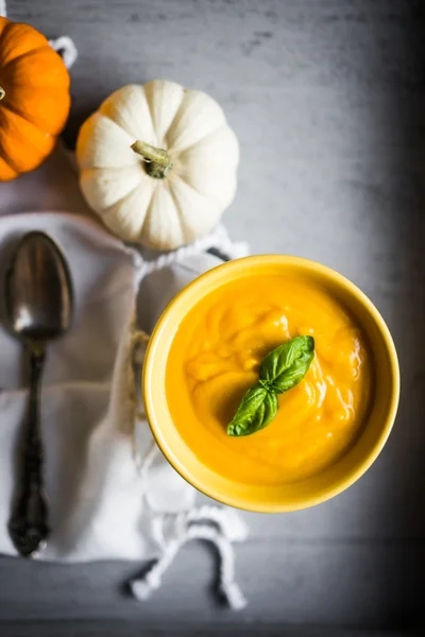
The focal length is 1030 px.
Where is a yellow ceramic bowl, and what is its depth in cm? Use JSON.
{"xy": [326, 476], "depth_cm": 50.0}
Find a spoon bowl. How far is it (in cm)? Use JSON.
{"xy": [38, 290], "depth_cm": 58.6}
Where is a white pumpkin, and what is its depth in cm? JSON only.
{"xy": [157, 162], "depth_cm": 53.6}
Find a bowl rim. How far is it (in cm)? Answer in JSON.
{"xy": [307, 269], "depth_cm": 49.7}
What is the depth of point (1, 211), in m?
0.600
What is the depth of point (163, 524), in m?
0.593
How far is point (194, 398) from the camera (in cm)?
49.8
